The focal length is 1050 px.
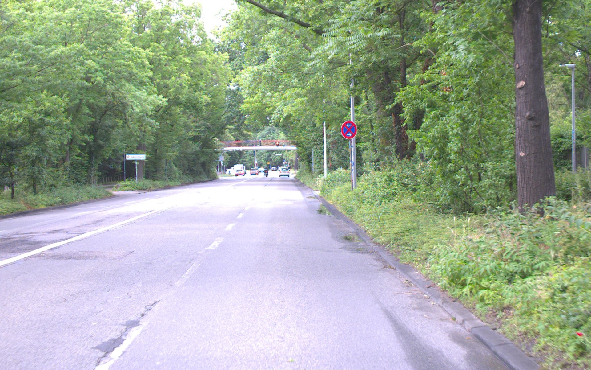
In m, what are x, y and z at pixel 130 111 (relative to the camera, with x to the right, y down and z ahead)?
(-9.60, -4.08, 62.31)

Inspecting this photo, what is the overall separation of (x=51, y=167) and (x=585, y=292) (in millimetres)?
42880

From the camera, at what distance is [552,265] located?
999 centimetres

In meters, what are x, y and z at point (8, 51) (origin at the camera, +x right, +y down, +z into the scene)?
(-11.44, -5.14, 42.31)

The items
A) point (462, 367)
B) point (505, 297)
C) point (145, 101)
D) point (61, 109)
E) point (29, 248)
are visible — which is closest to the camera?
point (462, 367)

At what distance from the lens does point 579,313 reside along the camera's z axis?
24.8 feet

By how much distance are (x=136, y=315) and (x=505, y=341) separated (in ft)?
12.9

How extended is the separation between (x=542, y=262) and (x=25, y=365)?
196 inches

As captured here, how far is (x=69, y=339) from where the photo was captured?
927 centimetres

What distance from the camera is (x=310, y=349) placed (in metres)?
8.73

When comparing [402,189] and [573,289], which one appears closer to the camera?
[573,289]

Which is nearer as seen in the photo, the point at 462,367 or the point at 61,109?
the point at 462,367

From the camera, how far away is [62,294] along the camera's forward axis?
12.5m

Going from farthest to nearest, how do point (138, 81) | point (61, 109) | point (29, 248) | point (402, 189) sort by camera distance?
point (138, 81)
point (61, 109)
point (402, 189)
point (29, 248)

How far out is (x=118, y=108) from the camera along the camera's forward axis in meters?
61.7

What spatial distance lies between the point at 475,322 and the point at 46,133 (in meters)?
40.9

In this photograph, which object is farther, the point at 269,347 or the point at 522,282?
the point at 522,282

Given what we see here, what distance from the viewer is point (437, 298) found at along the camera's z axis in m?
11.9

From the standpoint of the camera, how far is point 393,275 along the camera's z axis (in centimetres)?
1462

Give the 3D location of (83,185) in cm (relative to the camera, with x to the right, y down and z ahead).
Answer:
(-1170, 25, 5881)

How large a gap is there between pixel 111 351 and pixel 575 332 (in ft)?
12.0

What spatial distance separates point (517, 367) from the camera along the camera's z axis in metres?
7.70

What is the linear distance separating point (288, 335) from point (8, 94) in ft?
116
